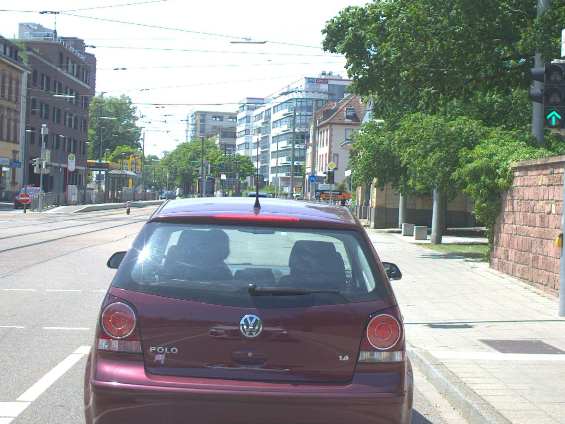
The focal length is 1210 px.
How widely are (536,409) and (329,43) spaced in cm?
2149

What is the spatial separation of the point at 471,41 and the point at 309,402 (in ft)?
71.0

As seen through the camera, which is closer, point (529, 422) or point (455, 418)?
point (529, 422)

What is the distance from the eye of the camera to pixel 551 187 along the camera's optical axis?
64.2ft

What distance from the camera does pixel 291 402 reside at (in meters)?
5.45

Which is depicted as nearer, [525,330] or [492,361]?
[492,361]

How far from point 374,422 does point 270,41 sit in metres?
53.7

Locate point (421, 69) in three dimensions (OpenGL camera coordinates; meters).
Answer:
(3.41, 3.46, -29.60)

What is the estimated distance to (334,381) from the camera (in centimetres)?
555

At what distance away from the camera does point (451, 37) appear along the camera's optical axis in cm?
2727

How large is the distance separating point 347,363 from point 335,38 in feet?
78.2

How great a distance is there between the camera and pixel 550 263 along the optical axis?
63.6ft

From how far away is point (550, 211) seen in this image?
19530mm

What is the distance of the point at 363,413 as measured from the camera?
5511mm

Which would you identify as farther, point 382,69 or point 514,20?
point 382,69

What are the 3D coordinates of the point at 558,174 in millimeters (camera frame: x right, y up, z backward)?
(4359, 584, -19061)

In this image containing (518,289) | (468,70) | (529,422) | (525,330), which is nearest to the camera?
(529,422)

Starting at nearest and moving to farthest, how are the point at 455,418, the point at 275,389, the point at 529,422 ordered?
the point at 275,389 → the point at 529,422 → the point at 455,418

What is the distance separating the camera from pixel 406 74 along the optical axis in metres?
30.7

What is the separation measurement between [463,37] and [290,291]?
21.2m

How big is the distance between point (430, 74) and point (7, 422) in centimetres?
2342

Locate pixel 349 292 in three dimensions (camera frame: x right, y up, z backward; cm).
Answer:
(31, -38, -566)

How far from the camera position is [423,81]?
2957 cm
